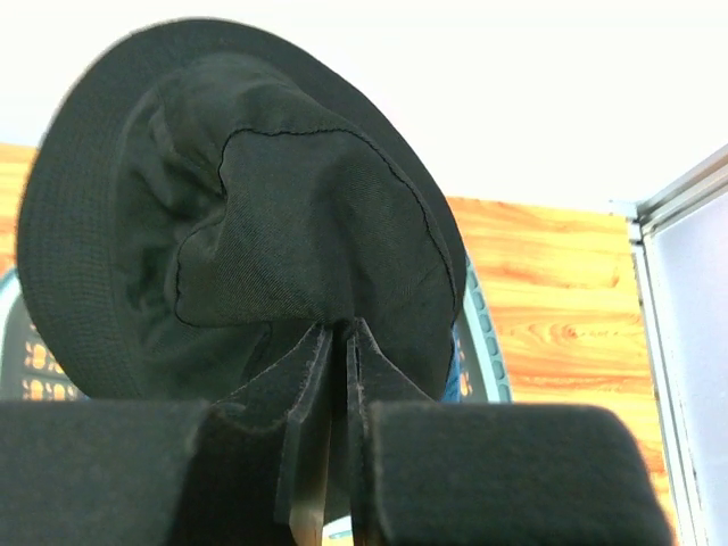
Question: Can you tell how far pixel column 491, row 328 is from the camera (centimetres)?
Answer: 28.4 centimetres

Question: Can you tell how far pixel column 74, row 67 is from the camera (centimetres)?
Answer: 41.1 centimetres

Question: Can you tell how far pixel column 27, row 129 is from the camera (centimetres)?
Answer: 48.7 centimetres

